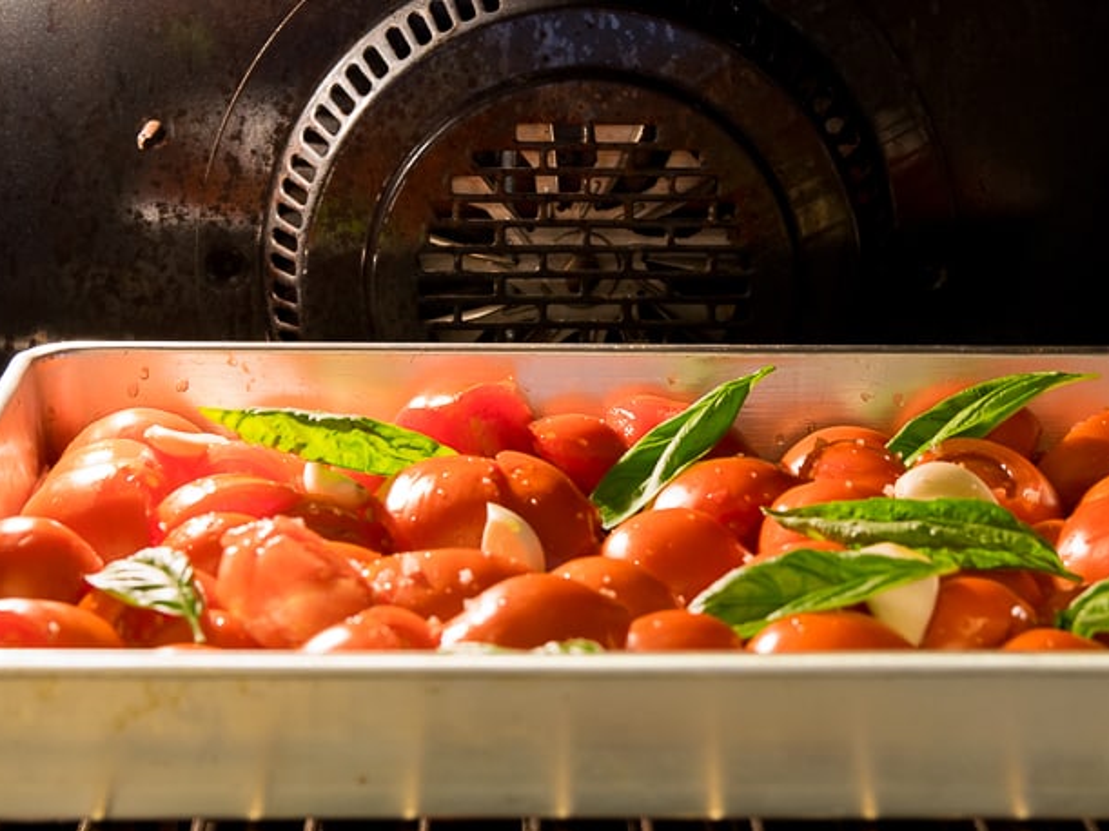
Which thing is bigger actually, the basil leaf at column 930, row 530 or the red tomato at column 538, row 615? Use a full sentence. Comparing the basil leaf at column 930, row 530 with the red tomato at column 538, row 615 by longest dimension, the larger is the basil leaf.
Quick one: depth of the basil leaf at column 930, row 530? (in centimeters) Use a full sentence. Seen from the camera, the basil leaf at column 930, row 530 lies at a depth of 80cm.
